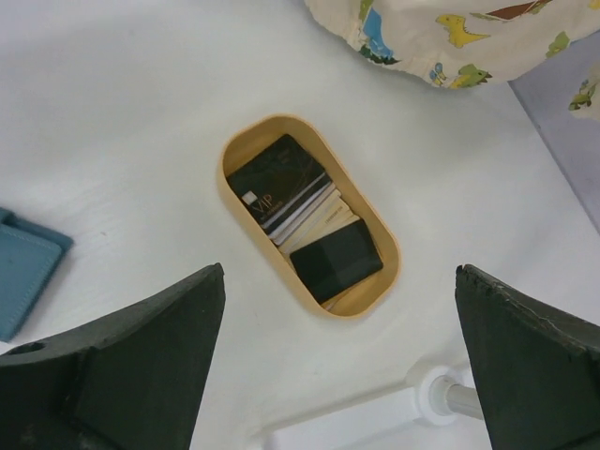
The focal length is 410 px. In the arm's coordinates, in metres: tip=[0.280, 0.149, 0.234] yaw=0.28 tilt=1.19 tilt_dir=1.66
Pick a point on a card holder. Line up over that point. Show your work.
Card holder: pixel (7, 252)
Going straight down, the gripper lands at: (230, 308)
Gap right in the image ≈ -0.154 m
Gap up in the image ≈ 0.032 m
Image right, in the arm's axes = (cos(yaw), sin(yaw)) = (cos(0.28), sin(0.28)) = (0.961, 0.276)
Image up, in the arm's axes = (-sin(yaw), cos(yaw)) = (-0.276, 0.961)
Move = gap right × image right + gap up × image up = -0.154 × (0.961, 0.276) + 0.032 × (-0.276, 0.961) = (-0.157, -0.012) m
New position = tip + move = (0.280, 0.149) + (-0.157, -0.012) = (0.123, 0.137) m
Length of the move = √((-0.157)² + (-0.012)²) = 0.157 m
Lined up already (within 0.02 m)? 0.157 ≥ 0.02, so no
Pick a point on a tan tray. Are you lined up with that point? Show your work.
Tan tray: pixel (354, 302)
Going straight down, the gripper lands at: (230, 308)
Gap right in the image ≈ 0.108 m
Gap up in the image ≈ 0.007 m
Image right, in the arm's axes = (cos(yaw), sin(yaw)) = (cos(0.28), sin(0.28)) = (0.961, 0.276)
Image up, in the arm's axes = (-sin(yaw), cos(yaw)) = (-0.276, 0.961)
Move = gap right × image right + gap up × image up = 0.108 × (0.961, 0.276) + 0.007 × (-0.276, 0.961) = (0.102, 0.037) m
New position = tip + move = (0.280, 0.149) + (0.102, 0.037) = (0.382, 0.186) m
Length of the move = √(0.102² + 0.037²) = 0.109 m
Lined up (within 0.02 m)? 0.109 ≥ 0.02, so no
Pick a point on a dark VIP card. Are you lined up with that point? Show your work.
Dark VIP card: pixel (277, 178)
Going straight down, the gripper lands at: (230, 308)
Gap right in the image ≈ 0.030 m
Gap up in the image ≈ 0.114 m
Image right, in the arm's axes = (cos(yaw), sin(yaw)) = (cos(0.28), sin(0.28)) = (0.961, 0.276)
Image up, in the arm's axes = (-sin(yaw), cos(yaw)) = (-0.276, 0.961)
Move = gap right × image right + gap up × image up = 0.030 × (0.961, 0.276) + 0.114 × (-0.276, 0.961) = (-0.003, 0.118) m
New position = tip + move = (0.280, 0.149) + (-0.003, 0.118) = (0.277, 0.267) m
Length of the move = √((-0.003)² + 0.118²) = 0.118 m
Lined up (within 0.02 m)? 0.118 ≥ 0.02, so no
